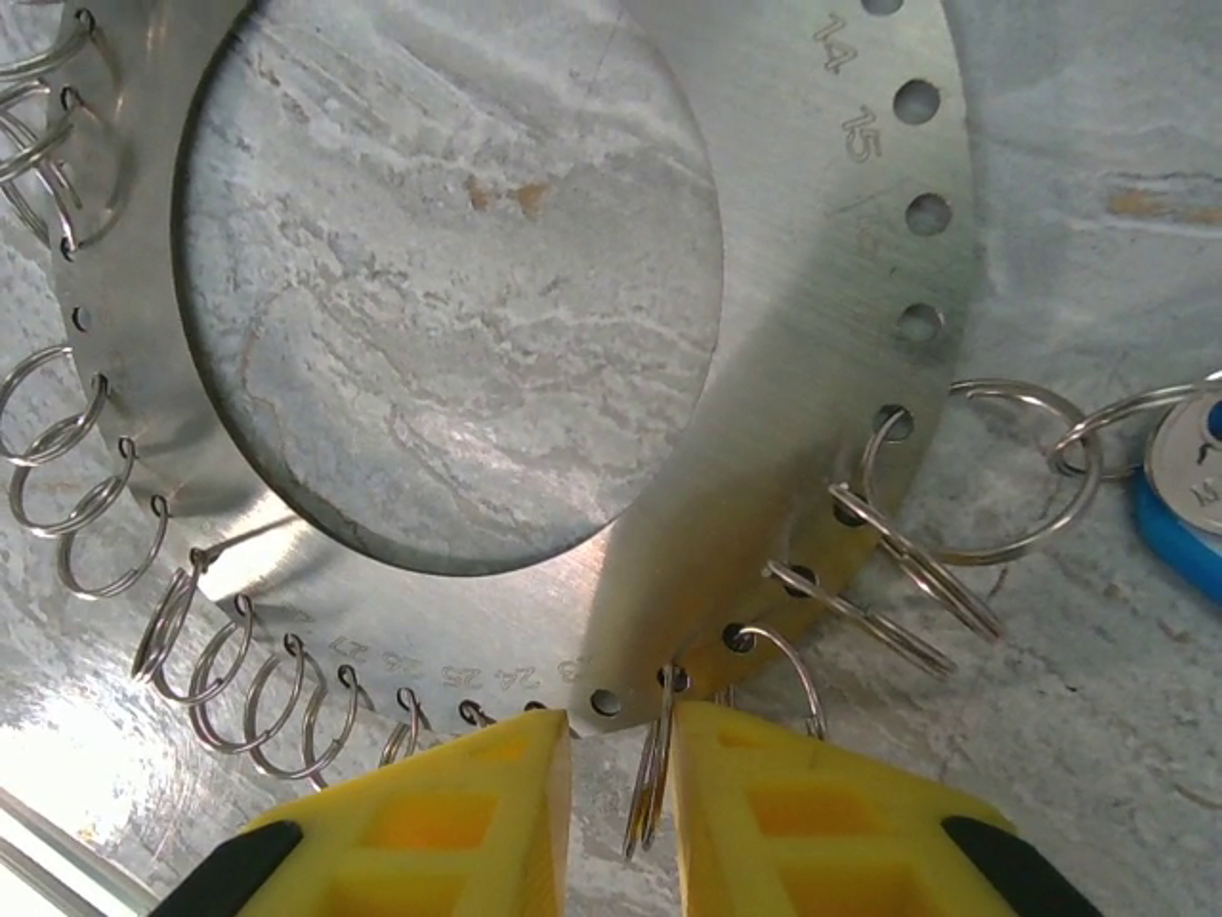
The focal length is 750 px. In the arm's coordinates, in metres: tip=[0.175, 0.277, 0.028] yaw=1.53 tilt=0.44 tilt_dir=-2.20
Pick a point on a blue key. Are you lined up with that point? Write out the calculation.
Blue key: pixel (1171, 526)
Where the gripper would land: (651, 696)
Gap right in the picture ~ 0.058 m
Gap up in the picture ~ 0.029 m
Picture right, in the arm's axes = (cos(yaw), sin(yaw)) = (cos(1.53), sin(1.53)) = (0.041, 0.999)
Picture up, in the arm's axes = (-sin(yaw), cos(yaw)) = (-0.999, 0.041)
Move = gap right * picture right + gap up * picture up = 0.058 * (0.041, 0.999) + 0.029 * (-0.999, 0.041) = (-0.027, 0.059) m
Goal = tip + move = (0.175, 0.277) + (-0.027, 0.059) = (0.148, 0.336) m
Distance to move = sqrt((-0.027)**2 + 0.059**2) = 0.065 m
Lined up (within 0.02 m)? 0.065 >= 0.02, so no
